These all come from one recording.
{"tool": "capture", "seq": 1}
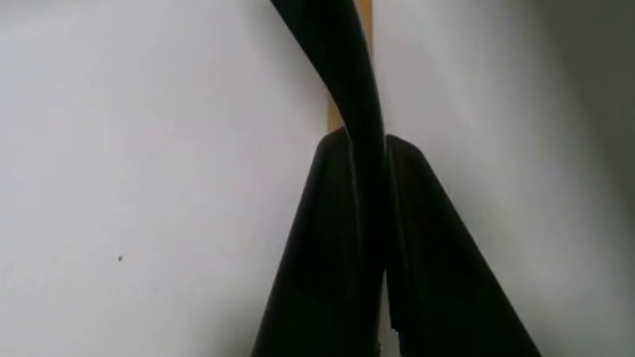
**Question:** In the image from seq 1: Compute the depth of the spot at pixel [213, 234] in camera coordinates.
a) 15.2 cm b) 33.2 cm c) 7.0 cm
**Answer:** a)

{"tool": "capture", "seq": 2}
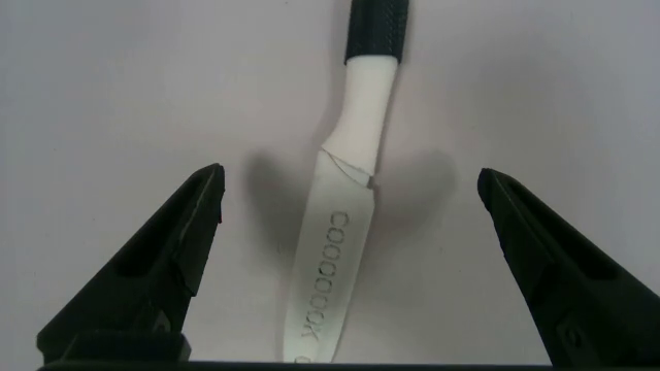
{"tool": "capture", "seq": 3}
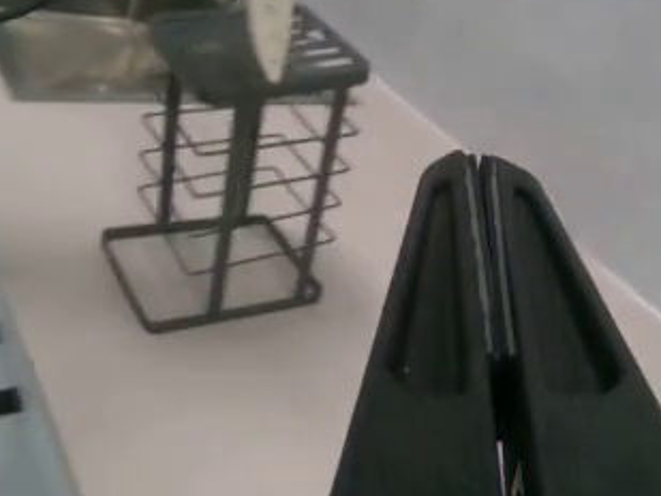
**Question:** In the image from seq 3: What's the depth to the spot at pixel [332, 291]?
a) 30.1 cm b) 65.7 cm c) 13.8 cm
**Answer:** b)

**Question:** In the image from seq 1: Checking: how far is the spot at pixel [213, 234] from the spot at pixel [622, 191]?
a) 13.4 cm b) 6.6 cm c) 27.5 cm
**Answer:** a)

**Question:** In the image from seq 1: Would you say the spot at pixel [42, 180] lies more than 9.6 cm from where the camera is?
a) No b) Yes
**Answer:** b)

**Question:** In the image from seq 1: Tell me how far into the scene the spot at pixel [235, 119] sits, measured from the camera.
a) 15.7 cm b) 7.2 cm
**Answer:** a)

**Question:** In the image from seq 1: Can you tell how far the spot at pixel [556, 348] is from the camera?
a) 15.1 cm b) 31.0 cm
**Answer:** a)

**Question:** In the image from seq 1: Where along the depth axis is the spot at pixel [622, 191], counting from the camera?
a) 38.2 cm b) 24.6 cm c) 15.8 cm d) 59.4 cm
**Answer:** c)

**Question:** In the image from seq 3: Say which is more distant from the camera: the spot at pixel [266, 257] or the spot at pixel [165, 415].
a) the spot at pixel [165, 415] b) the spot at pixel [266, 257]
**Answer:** b)

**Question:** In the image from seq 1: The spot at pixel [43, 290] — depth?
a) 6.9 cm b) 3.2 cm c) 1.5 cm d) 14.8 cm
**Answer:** d)

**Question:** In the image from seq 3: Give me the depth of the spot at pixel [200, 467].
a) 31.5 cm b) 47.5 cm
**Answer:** b)

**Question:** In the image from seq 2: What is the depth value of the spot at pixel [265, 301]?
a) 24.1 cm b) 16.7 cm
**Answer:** b)

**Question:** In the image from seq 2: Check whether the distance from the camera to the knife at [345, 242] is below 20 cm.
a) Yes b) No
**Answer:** a)

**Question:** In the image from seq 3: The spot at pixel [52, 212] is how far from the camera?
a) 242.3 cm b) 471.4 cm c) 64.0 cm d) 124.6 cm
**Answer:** c)

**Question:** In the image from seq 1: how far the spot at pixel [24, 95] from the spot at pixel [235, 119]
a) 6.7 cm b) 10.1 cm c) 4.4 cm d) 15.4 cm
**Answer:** a)

